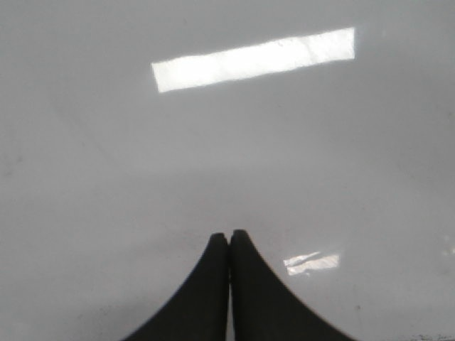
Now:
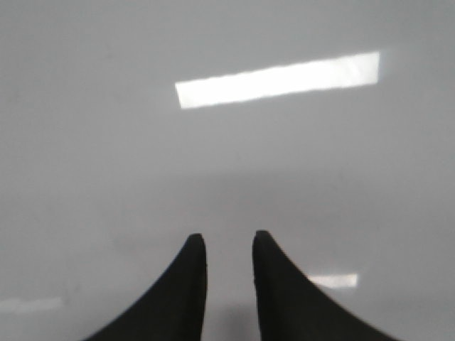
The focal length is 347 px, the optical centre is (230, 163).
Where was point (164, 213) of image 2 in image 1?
[115, 89]
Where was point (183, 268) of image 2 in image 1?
on the gripper
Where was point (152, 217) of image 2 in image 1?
[102, 93]
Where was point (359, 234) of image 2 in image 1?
[308, 100]
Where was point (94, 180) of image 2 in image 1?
[41, 59]
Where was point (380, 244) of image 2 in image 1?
[329, 108]
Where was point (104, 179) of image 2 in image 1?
[51, 58]
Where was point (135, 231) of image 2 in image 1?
[85, 107]
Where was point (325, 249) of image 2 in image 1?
[276, 116]
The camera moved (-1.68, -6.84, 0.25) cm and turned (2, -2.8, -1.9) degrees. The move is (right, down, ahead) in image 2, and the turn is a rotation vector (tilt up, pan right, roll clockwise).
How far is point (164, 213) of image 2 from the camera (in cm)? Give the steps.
Match in image 1: (115, 89)
Lens distortion: small
Without the rotation = (115, 89) rotated by (-2, 2.8, 1.9) degrees = (137, 99)
Shift in y = 99 − 213 = -114 px
Pixels from centre = 99 − 163 = -64 px
Depth = (focal length × move down − pixels from centre × move ahead) / shift = (347 × (-6.84) − (-64) × 0.25) / (-114) = (-2373.48 − (-16)) / (-114) = -2357.48 / (-114) = 20.7 cm
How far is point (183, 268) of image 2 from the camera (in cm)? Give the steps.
Match in image 1: it moves with the camera, so can't triangulate
Depth ≈ 8.8 cm
